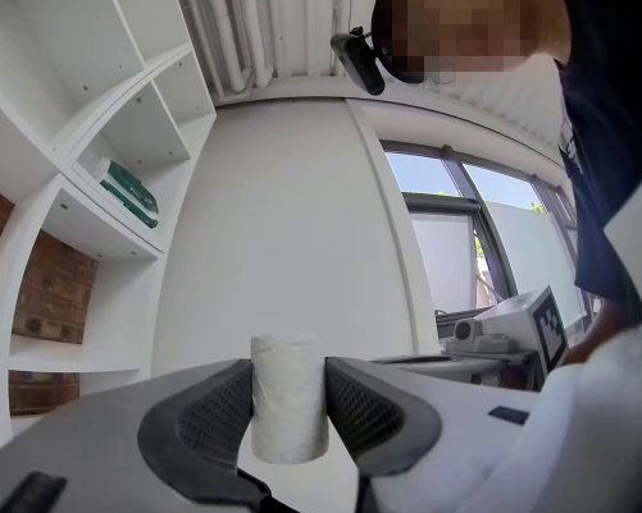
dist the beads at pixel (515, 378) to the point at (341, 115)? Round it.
not in view
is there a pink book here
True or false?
false
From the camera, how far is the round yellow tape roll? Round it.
not in the image
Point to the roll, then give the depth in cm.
(290, 395), 9 cm
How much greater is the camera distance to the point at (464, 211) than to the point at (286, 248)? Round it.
approximately 66 cm
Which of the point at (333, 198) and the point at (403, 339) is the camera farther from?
the point at (333, 198)
